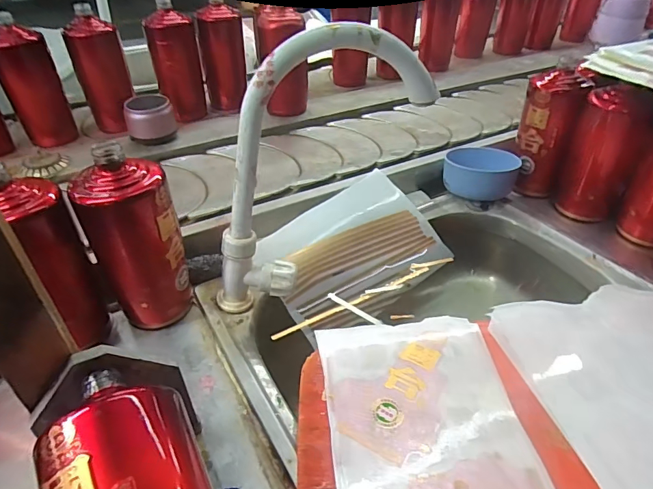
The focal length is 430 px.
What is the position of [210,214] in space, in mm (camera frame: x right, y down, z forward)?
(-160, -41, 596)

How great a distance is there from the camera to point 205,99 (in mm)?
788

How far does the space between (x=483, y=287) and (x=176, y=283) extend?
0.43 meters

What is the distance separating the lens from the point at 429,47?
0.96 metres

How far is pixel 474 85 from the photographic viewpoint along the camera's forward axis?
93.9cm

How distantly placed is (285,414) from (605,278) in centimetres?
42.1

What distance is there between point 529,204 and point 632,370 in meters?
0.30

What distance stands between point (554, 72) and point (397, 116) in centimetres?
29.0

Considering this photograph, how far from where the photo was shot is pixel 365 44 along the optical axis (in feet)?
1.16

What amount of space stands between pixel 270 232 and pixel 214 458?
0.893 ft

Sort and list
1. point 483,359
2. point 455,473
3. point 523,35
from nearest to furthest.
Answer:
point 455,473, point 483,359, point 523,35

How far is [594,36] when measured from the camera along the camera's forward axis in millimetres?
1098

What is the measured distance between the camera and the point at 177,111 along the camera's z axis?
77.1cm

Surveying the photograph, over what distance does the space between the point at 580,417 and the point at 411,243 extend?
12.10 inches

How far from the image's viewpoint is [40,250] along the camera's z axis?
359 millimetres

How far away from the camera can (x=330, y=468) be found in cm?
34.5

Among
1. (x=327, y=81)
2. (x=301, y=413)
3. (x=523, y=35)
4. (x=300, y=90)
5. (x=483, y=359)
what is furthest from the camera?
(x=523, y=35)

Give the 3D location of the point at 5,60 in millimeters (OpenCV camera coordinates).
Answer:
(-447, -256, 607)

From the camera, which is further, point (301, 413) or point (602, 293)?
point (602, 293)

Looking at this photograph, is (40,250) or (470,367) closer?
(40,250)

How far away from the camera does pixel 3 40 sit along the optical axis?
59.8 centimetres

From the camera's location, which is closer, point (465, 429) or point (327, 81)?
point (465, 429)

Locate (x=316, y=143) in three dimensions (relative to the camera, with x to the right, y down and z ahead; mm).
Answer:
(-16, -172, 739)
